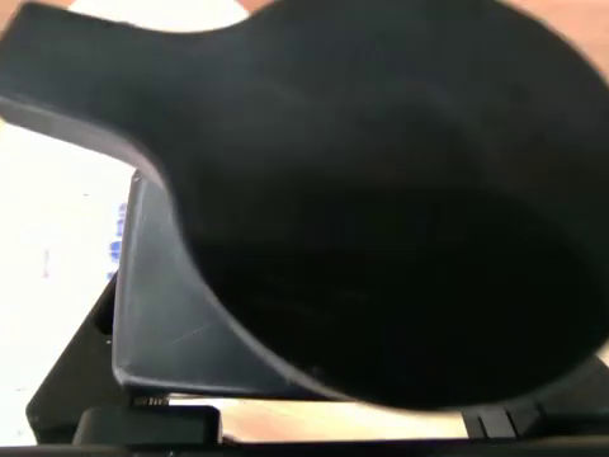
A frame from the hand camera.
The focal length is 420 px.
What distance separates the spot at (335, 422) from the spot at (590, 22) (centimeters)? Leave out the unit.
42.9
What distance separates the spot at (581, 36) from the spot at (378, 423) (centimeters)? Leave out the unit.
39.3
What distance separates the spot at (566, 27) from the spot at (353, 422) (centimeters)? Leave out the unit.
40.7
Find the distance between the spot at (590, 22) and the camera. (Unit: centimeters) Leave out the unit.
40.9
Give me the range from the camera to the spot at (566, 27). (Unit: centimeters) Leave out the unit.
40.9
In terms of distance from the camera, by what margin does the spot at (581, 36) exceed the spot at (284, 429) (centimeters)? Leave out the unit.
7.0
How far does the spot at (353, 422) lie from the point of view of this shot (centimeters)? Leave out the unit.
33.0
